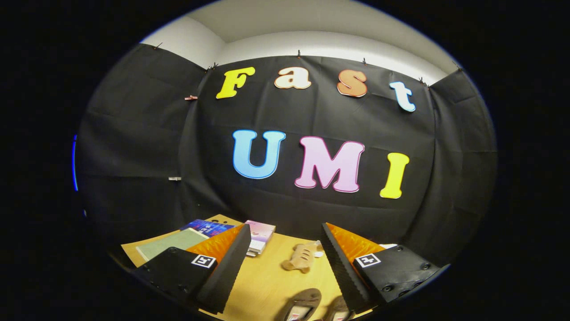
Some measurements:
Tell me how far into the scene the tan toy at <300, 259> sits, measured from the camera. (Unit: metres) Roughly is fine.
0.46m
Depth-wise, the spot at pixel <368, 188> or the spot at pixel <206, 166>: which comes first?
The spot at pixel <368, 188>
closer one? the spot at pixel <291, 59> / the spot at pixel <413, 166>
The spot at pixel <413, 166>
Tell me if the spot at pixel <230, 174> is farther away than the spot at pixel <369, 126>.
Yes
Not the pixel distance, the real one: how far is the tan toy at <300, 259> from the spot at pixel <413, 166>? (Unit: metres) Roughly is fine.
0.86m
what is distance of the spot at pixel <288, 157> to the camera
(Unit: metres) Roughly is fine.
0.82m
What distance is there between the spot at pixel <291, 59> and the spot at pixel <288, 157>? (Unit: metres) Roughly is fine.
0.88m
